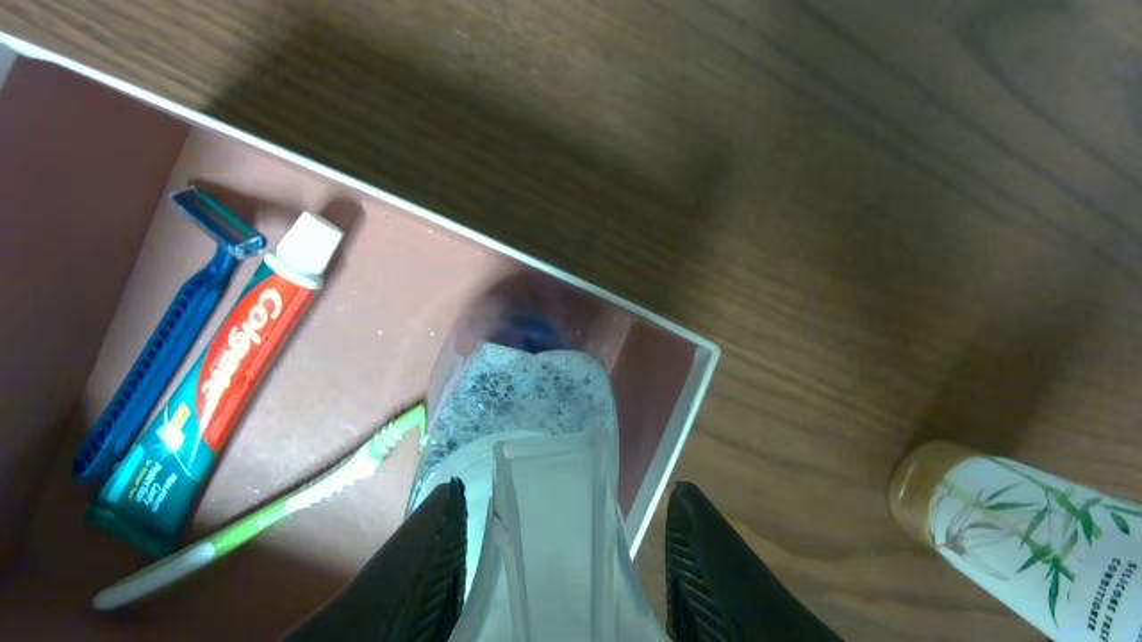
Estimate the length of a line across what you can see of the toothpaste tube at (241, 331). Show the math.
Real size ≈ 14.2 cm
Edges: (126, 539), (307, 213)
Apparent size = √((307 − 126)² + (539 − 213)²) = 373 px
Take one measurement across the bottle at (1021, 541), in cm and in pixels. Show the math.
Real size ≈ 4.8 cm
Edges: (1001, 600), (1046, 474)
Apparent size = √((1046 − 1001)² + (600 − 474)²) = 134 px
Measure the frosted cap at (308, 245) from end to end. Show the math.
Real size ≈ 2.0 cm
Edges: (295, 268), (323, 220)
Apparent size = √((323 − 295)² + (268 − 220)²) = 56 px
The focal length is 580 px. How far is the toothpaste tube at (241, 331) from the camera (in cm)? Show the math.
Depth = focal length × real size ÷ apparent size = 580 × 14.2 ÷ 373 = 22.1 cm
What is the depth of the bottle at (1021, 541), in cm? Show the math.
Depth = focal length × real size ÷ apparent size = 580 × 4.8 ÷ 134 = 20.8 cm
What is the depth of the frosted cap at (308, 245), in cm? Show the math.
Depth = focal length × real size ÷ apparent size = 580 × 2.0 ÷ 56 = 20.7 cm
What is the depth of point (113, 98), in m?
0.170
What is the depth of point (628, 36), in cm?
23.2
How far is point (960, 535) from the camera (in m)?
0.221
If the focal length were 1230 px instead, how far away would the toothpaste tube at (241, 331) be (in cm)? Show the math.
Depth = focal length × real size ÷ apparent size = 1230 × 14.2 ÷ 373 = 46.8 cm
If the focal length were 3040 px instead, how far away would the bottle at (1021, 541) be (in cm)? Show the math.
Depth = focal length × real size ÷ apparent size = 3040 × 4.8 ÷ 134 = 108.9 cm
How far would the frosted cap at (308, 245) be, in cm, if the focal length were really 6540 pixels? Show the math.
Depth = focal length × real size ÷ apparent size = 6540 × 2.0 ÷ 56 = 233.6 cm
